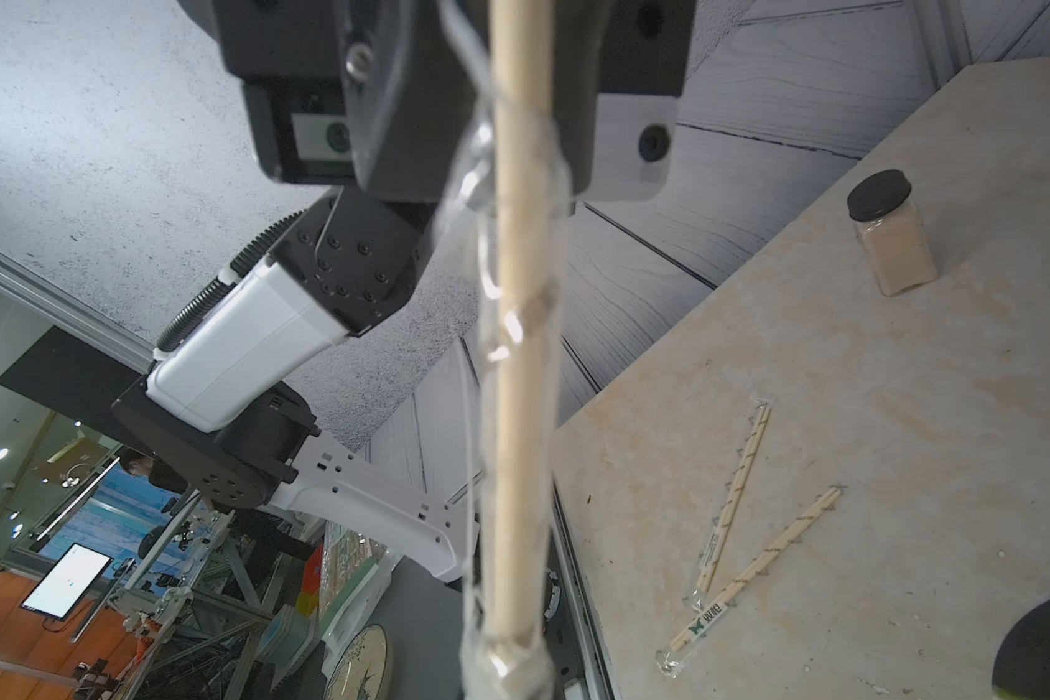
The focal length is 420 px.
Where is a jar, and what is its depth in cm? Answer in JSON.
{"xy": [885, 213], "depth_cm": 36.0}
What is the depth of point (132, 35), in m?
0.433
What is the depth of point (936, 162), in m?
0.456
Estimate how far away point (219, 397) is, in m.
0.288
